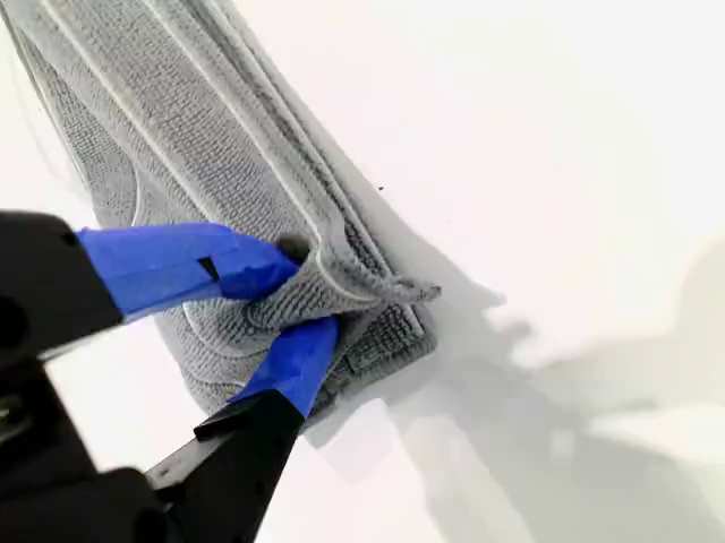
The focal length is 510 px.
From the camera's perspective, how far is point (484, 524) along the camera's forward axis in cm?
18.6

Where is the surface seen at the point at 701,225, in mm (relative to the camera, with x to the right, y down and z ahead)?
(84, -11, 129)

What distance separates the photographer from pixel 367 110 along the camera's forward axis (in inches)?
6.48

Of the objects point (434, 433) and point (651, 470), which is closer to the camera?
point (651, 470)

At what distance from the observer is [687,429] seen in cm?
14.4

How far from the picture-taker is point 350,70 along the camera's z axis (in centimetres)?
16.4

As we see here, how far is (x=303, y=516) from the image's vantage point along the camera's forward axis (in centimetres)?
23.3

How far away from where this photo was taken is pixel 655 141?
12.9 cm

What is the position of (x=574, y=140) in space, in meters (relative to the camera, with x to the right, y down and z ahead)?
(0.056, -0.035, 0.139)

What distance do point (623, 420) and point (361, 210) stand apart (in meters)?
0.103

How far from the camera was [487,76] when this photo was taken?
14.5cm

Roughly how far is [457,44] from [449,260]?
2.54 inches

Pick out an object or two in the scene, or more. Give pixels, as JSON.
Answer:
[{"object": "folded towel", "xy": [171, 136]}]

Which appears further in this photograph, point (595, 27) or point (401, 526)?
point (401, 526)

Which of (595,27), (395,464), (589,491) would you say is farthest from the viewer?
(395,464)

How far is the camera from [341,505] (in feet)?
0.721

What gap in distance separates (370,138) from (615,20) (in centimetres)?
7.5

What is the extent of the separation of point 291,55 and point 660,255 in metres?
0.128
